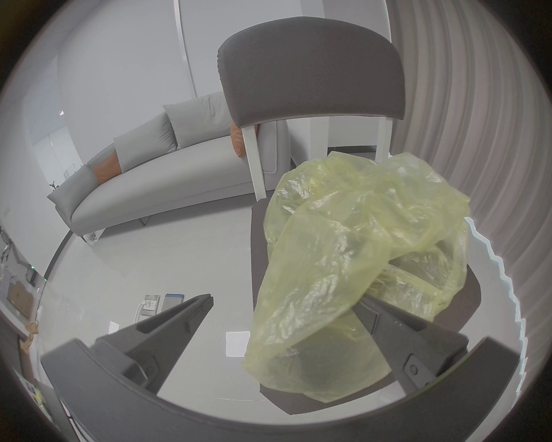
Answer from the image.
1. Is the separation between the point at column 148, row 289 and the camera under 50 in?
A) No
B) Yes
B
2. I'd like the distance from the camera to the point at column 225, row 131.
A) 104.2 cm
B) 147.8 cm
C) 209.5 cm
A
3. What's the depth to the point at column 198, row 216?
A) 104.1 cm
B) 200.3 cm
A
